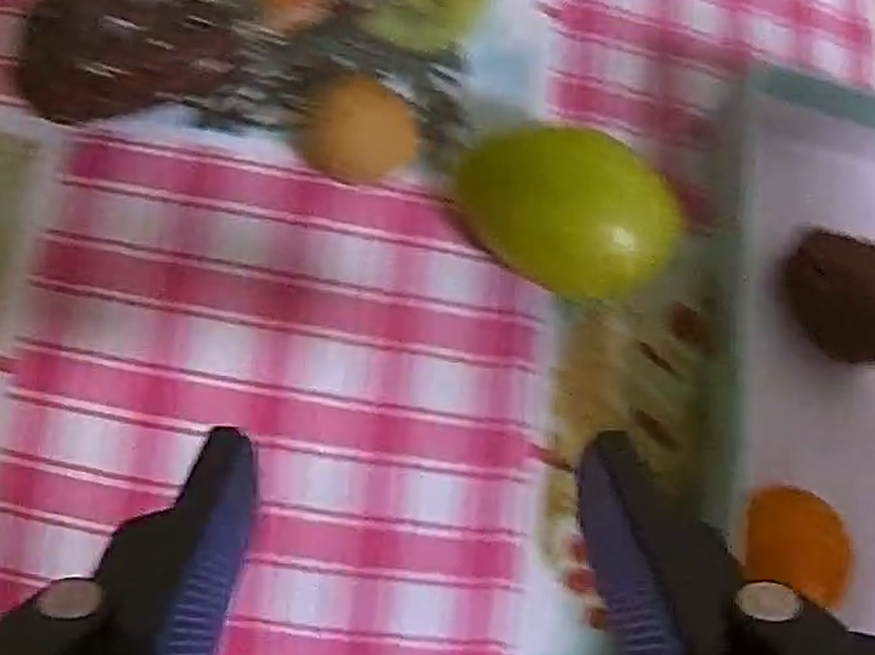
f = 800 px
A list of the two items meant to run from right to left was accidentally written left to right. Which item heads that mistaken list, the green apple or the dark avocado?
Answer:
the dark avocado
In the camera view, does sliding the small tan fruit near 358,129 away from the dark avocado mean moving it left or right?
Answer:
right
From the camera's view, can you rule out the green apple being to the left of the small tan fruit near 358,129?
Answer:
yes
